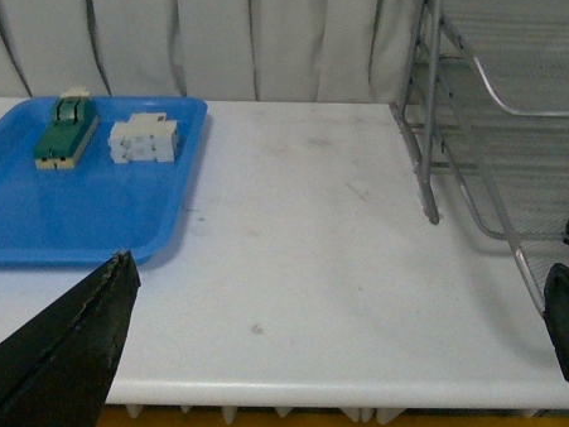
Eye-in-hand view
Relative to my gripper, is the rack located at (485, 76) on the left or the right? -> right
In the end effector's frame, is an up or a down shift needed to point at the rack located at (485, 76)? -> down
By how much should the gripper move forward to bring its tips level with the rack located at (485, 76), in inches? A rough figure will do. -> 12
